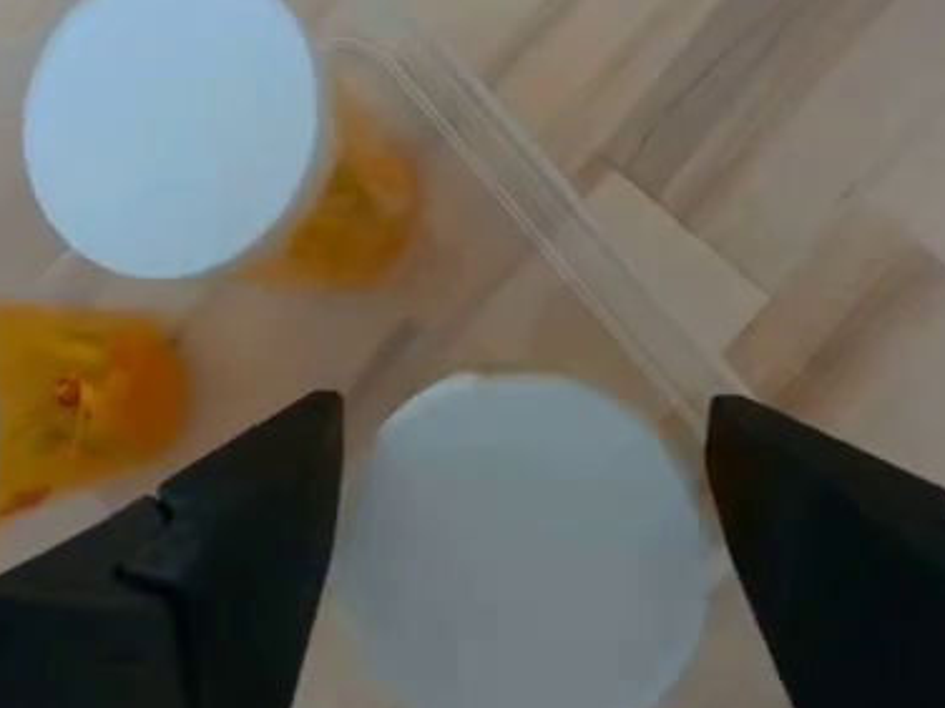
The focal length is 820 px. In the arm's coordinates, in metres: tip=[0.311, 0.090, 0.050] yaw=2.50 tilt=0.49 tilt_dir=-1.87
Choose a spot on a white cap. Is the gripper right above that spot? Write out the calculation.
White cap: pixel (383, 563)
Where the gripper would land: (538, 438)
Offset right in the image ≈ -0.016 m
Offset up in the image ≈ -0.013 m
Image right, in the arm's axes = (cos(yaw), sin(yaw)) = (cos(2.50), sin(2.50)) = (-0.801, 0.598)
Image up, in the arm's axes = (-sin(yaw), cos(yaw)) = (-0.598, -0.801)
Move = offset right × image right + offset up × image up = -0.016 × (-0.801, 0.598) + (-0.013) × (-0.598, -0.801) = (0.021, 0.001) m
New position = tip + move = (0.311, 0.090) + (0.021, 0.001) = (0.332, 0.091) m
Distance to move = √(0.021² + 0.001²) = 0.021 m
Lined up (within 0.02 m)? 0.021 ≥ 0.02, so no
